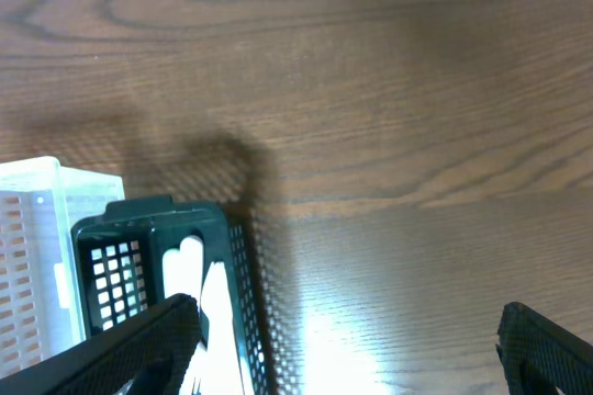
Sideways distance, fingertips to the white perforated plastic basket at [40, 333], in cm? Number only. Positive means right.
-31.1

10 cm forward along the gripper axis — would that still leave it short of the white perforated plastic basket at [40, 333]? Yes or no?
Yes.

